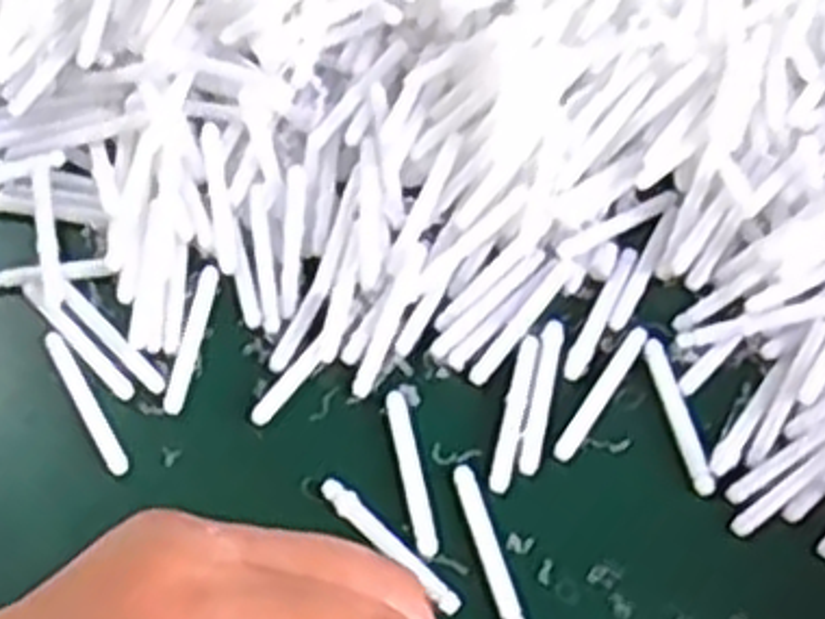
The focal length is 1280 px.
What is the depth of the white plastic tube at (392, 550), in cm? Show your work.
Endpoints: (323, 481), (455, 613)
True size ≈ 6.1 cm
Apparent size = sqrt((455 - 323)^2 + (613 - 481)^2) = 187 px
Depth = focal length * true size / apparent size = 1280 * 6.1 / 187 = 41.8 cm
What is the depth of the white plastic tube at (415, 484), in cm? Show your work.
Endpoints: (392, 390), (430, 559)
True size ≈ 5.8 cm
Apparent size = sqrt((430 - 392)^2 + (559 - 390)^2) = 173 px
Depth = focal length * true size / apparent size = 1280 * 5.8 / 173 = 42.9 cm
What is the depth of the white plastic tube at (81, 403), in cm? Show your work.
Endpoints: (47, 332), (124, 476)
True size ≈ 5.6 cm
Apparent size = sqrt((124 - 47)^2 + (476 - 332)^2) = 163 px
Depth = focal length * true size / apparent size = 1280 * 5.6 / 163 = 44.0 cm
